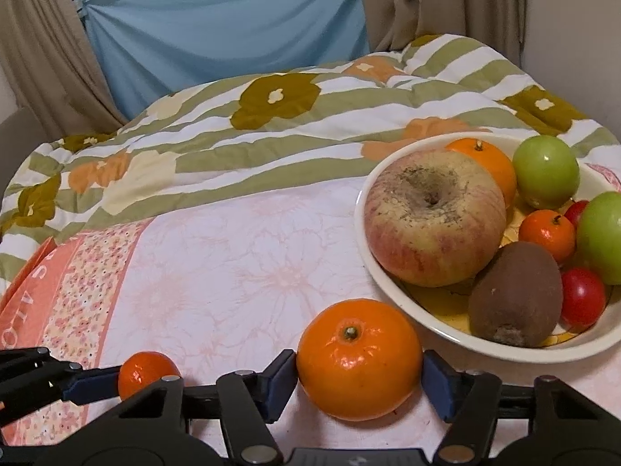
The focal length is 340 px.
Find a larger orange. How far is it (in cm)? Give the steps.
Position in the image: (359, 358)
Edge pixels: (307, 394), (411, 325)
Size in pixels = sqrt((411 - 307)^2 + (394 - 325)^2) = 125 px
True size: about 5.4 cm
Distance from the camera = focal length * true size / size in pixels = 340 * 5.4 / 125 = 14.7 cm
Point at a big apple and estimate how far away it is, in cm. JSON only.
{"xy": [435, 226], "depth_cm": 14.1}
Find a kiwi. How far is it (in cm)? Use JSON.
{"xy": [516, 300], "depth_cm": 14.3}
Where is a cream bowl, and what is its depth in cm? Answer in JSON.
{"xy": [500, 347], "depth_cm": 13.6}
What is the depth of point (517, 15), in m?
0.88
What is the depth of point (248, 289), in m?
0.22
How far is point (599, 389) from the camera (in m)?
0.14
